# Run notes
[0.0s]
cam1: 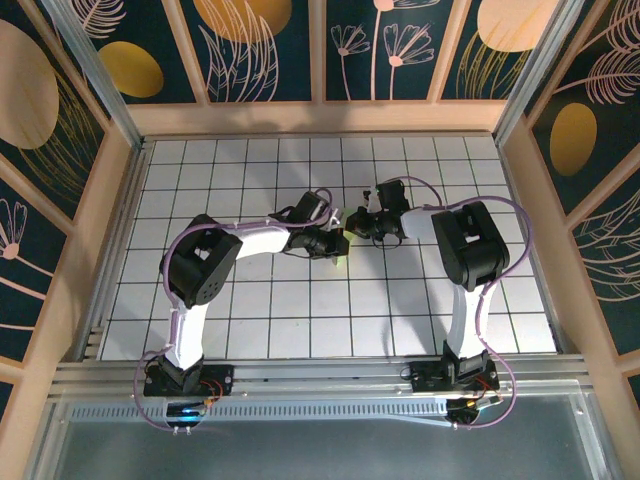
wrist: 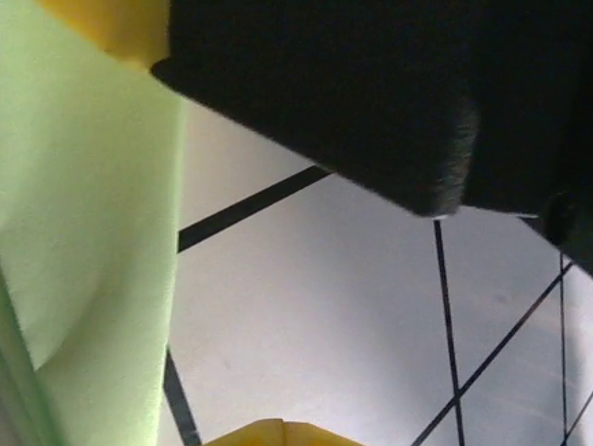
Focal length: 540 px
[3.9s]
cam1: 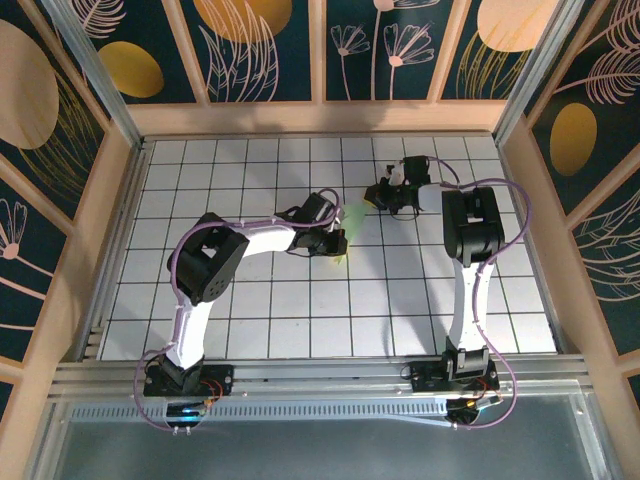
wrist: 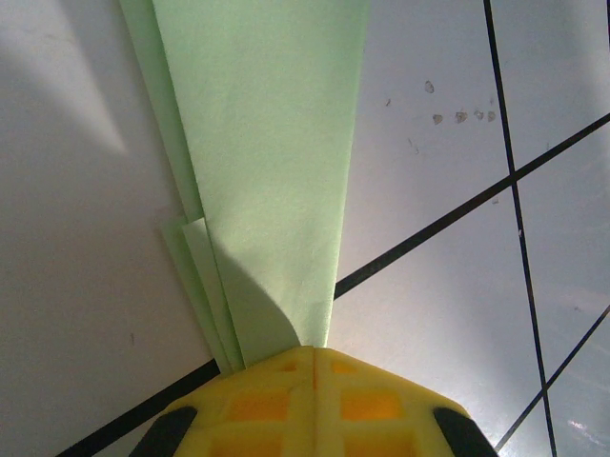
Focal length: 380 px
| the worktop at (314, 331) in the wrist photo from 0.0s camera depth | 13.4 cm |
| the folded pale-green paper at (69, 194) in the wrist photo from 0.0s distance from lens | 8.6 cm |
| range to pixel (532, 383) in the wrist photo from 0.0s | 24.5 cm |
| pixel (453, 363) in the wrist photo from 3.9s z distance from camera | 13.0 cm |
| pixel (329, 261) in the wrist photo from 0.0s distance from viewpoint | 13.5 cm |
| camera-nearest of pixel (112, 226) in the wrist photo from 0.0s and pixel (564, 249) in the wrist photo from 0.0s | Pixel (564, 249) in the wrist photo from 0.0s |
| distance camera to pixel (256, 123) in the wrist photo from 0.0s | 5.7 cm |
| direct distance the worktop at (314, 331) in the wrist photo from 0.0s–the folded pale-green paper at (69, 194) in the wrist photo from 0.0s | 7.0 cm |
